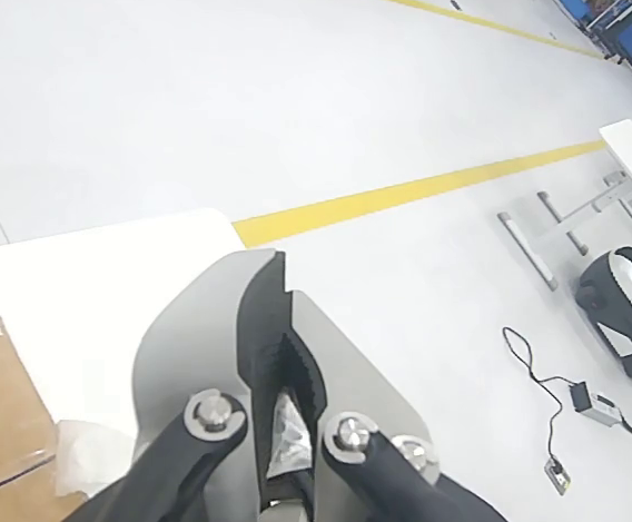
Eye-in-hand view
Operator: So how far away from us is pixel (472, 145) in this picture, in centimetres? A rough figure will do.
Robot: Pixel (472, 145) sits about 332 cm away.
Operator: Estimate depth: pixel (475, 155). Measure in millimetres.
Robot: The depth is 3263 mm.
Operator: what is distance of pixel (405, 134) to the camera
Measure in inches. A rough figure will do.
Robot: 112 in.
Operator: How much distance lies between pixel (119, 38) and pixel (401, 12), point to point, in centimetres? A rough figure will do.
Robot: 250 cm
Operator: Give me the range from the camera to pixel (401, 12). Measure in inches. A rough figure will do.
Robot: I'd say 150 in.
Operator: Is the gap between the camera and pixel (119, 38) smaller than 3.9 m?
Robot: Yes.
